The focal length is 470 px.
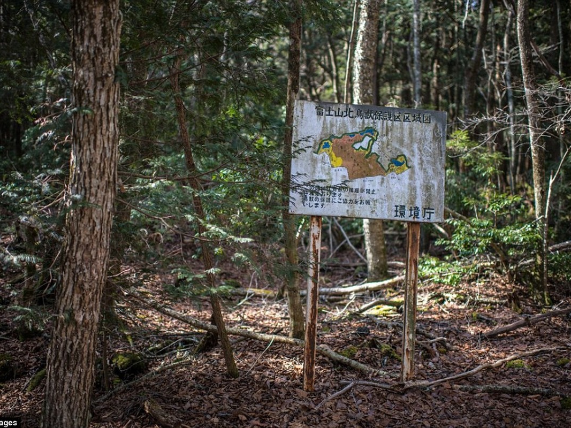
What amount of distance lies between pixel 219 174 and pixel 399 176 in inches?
105

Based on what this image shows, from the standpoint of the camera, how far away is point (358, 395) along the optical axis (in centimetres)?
611

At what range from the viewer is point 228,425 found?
547cm

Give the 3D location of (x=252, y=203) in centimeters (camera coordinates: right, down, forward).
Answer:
(-44, -14, 623)

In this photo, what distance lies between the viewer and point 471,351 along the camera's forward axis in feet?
24.9

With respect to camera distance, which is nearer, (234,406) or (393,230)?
(234,406)

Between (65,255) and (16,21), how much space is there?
3977 millimetres

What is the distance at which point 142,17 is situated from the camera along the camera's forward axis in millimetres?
5288

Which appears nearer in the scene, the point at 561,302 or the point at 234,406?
the point at 234,406

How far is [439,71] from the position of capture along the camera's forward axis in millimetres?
20786

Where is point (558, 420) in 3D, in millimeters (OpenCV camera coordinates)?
(3173, 2406, 5505)

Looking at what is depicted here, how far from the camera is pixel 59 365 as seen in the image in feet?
15.2

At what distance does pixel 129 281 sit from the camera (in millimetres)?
5731

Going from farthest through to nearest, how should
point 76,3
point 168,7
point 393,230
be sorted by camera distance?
point 393,230 → point 168,7 → point 76,3

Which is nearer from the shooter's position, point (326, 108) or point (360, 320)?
point (326, 108)

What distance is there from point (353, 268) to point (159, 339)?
23.3 feet

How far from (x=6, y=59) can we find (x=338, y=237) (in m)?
11.5

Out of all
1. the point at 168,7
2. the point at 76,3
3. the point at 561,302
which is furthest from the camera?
the point at 561,302

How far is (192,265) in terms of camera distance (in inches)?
524

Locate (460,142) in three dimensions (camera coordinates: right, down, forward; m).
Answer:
(4.06, -1.67, 10.95)

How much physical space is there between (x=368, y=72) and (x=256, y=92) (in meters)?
4.61

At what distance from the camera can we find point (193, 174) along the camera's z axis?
220 inches

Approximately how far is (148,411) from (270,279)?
6.85 feet
